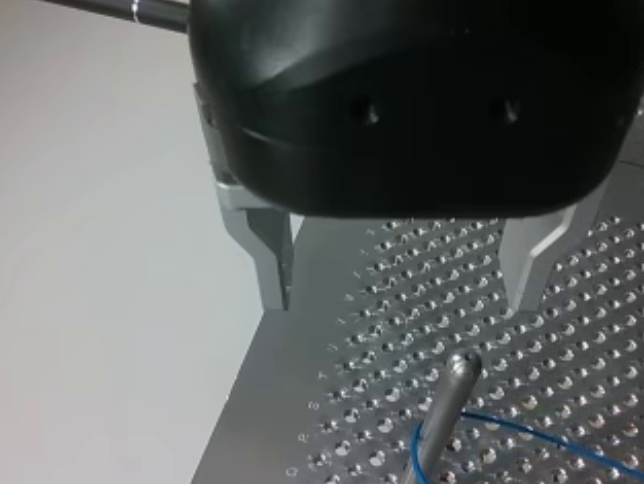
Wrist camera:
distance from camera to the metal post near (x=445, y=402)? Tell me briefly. The metal post near (x=445, y=402) sits about 8.7 inches away.
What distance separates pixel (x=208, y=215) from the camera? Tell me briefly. Estimated at 18.6 inches.
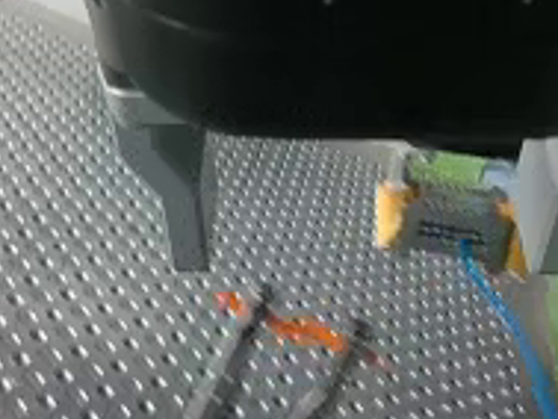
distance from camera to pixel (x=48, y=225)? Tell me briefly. Pixel (x=48, y=225) sits about 20.2 inches away.
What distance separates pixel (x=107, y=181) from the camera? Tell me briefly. Estimated at 23.1 inches.
